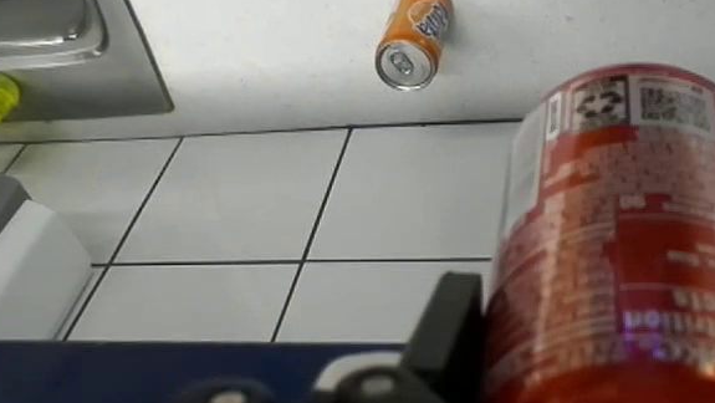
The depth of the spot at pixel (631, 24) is 84.2 centimetres.
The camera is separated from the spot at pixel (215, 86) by 100.9 centimetres.
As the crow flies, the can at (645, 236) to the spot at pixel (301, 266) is 73.6 centimetres.
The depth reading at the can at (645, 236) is 13.3 centimetres.
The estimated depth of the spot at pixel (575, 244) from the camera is 13.7 centimetres.
